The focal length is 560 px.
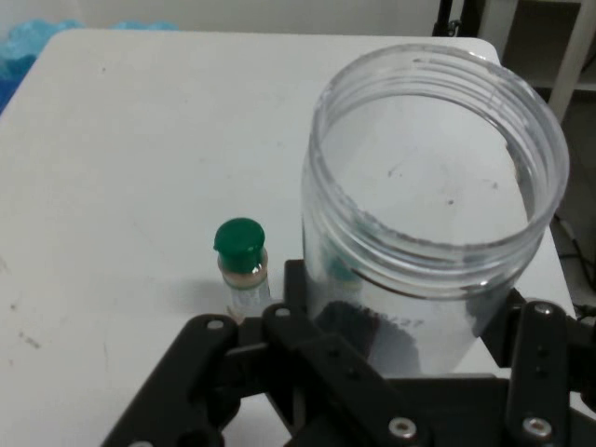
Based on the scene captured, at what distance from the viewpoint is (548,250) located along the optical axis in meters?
0.513

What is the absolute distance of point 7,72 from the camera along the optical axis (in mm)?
798

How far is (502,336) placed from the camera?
16.0cm

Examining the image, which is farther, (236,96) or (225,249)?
(236,96)

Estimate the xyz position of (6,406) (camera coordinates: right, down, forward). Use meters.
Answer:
(-0.219, 0.138, 0.427)

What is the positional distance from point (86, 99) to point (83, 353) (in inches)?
13.38

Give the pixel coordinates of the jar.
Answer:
(434, 200)

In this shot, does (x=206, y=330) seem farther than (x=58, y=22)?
No

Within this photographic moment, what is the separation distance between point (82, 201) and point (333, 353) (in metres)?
0.499

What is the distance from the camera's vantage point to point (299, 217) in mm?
543

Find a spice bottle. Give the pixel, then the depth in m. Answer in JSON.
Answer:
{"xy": [242, 265], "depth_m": 0.403}

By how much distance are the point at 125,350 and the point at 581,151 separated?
1263 millimetres

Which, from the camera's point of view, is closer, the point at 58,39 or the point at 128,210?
the point at 128,210

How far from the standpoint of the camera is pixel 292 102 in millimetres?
657

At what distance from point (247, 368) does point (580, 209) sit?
1288 millimetres

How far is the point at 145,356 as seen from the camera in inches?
17.76

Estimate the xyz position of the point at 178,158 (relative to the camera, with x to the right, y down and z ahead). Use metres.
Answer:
(-0.128, -0.068, 0.600)

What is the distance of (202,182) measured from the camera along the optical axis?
0.577 meters

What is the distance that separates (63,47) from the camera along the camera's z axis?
0.743 meters
